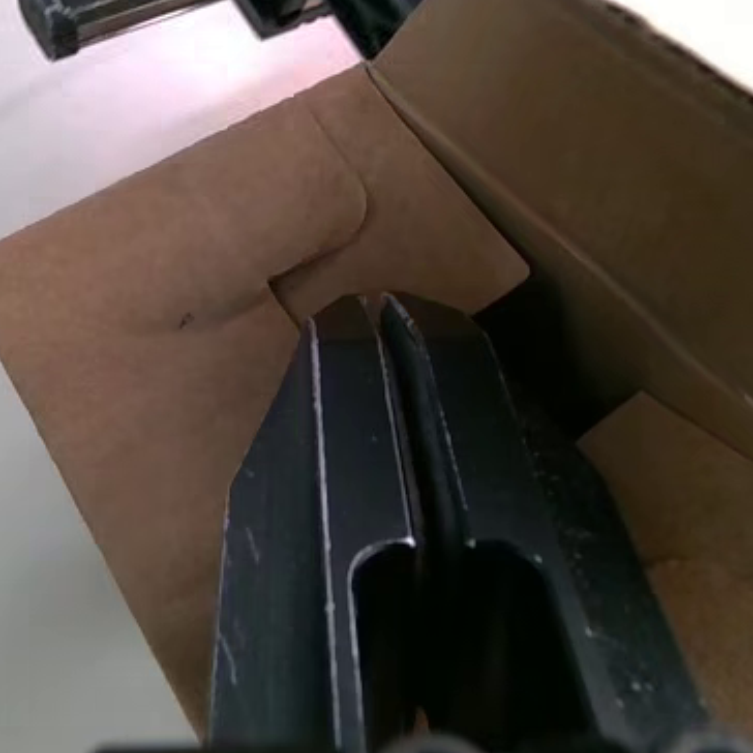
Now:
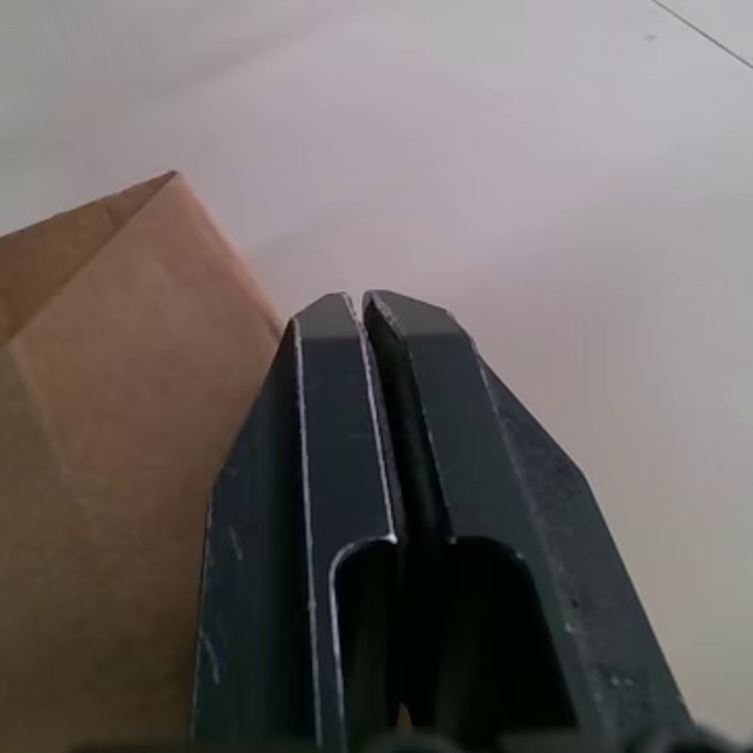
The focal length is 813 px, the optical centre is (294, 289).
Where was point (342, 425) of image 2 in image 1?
on the gripper
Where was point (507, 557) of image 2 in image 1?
on the gripper
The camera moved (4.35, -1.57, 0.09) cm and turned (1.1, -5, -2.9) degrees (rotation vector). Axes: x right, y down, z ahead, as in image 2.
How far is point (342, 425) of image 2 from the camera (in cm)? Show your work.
In image 1: it moves with the camera, so can't triangulate
Estimated depth: about 6.9 cm
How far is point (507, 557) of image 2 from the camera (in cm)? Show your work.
In image 1: it moves with the camera, so can't triangulate
Estimated depth: about 5.8 cm
